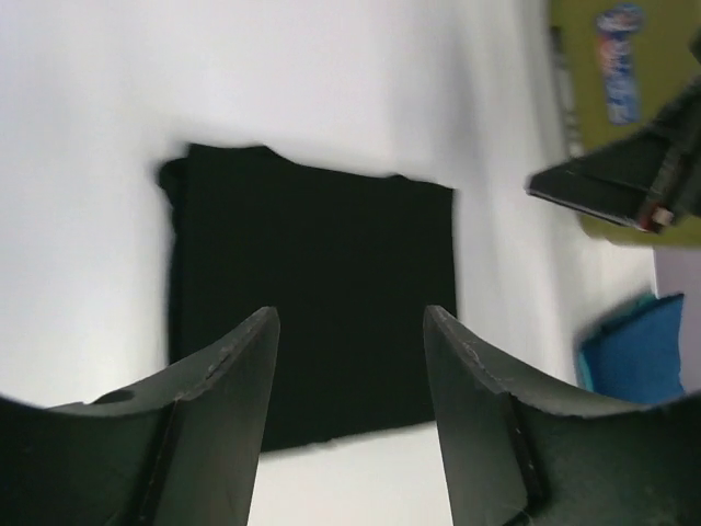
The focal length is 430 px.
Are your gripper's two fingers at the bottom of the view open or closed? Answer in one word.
Open
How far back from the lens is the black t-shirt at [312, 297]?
Estimated at 350 millimetres.
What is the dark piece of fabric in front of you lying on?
The dark fabric is lying on a white surface.
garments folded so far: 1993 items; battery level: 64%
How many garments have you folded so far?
You have folded 1993 items so far.
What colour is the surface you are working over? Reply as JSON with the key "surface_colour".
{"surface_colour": "white"}
